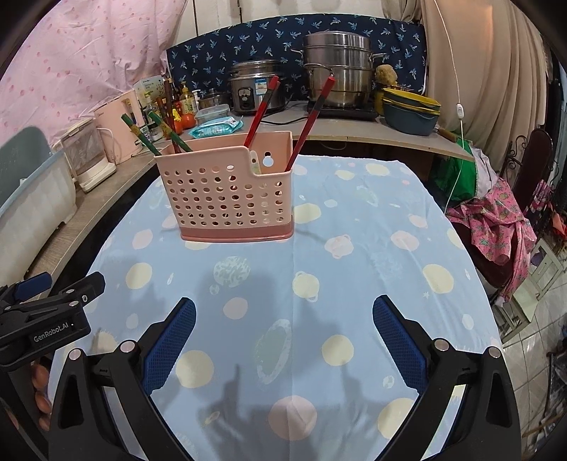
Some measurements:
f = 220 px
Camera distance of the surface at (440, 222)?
33.9 centimeters.
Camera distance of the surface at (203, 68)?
92.1 centimeters.
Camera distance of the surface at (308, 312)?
24.3 centimeters.
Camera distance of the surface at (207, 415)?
15.9 centimeters.
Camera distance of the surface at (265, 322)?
23.7 centimeters.
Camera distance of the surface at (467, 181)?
65.1 centimeters.
